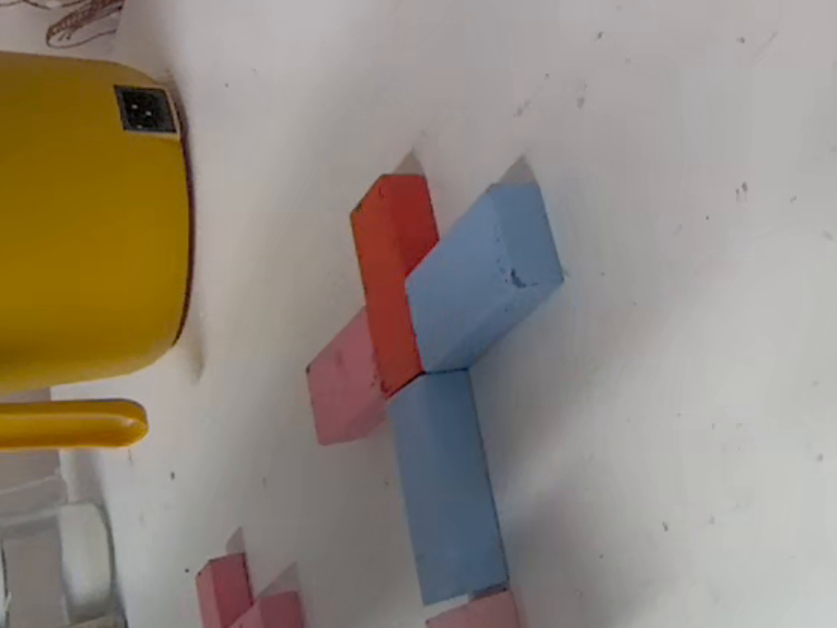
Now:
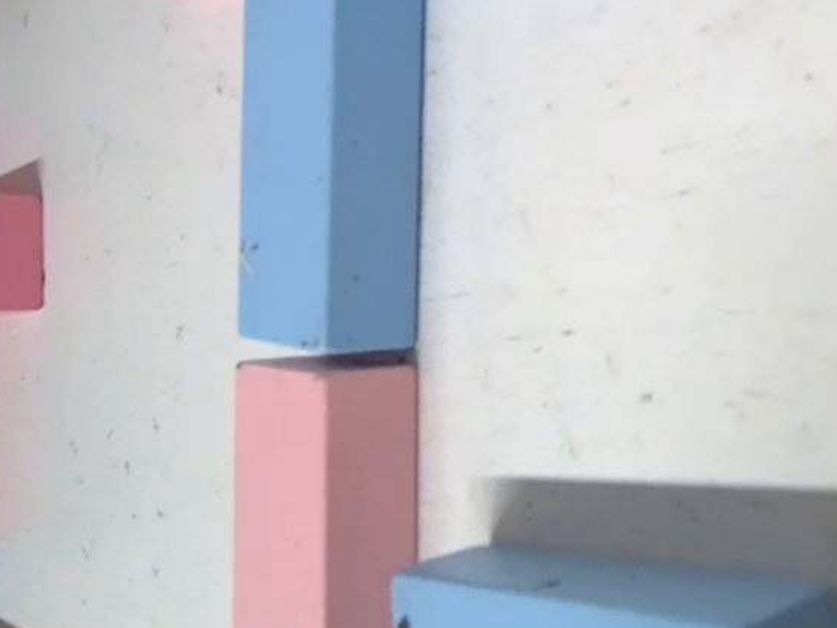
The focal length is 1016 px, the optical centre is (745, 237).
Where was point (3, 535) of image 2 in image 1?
out of view
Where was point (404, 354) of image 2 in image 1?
[504, 586]
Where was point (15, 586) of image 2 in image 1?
out of view
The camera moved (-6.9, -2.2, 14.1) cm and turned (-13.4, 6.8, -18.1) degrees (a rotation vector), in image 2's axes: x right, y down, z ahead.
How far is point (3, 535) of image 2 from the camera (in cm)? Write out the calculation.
Match in image 1: out of view, so can't triangulate
Depth ≈ 29.1 cm
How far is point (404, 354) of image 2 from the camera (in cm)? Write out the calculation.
Match in image 1: (504, 586)
Lens distortion: small, but non-square pixels can throw off triangulation
Depth ≈ 15.5 cm
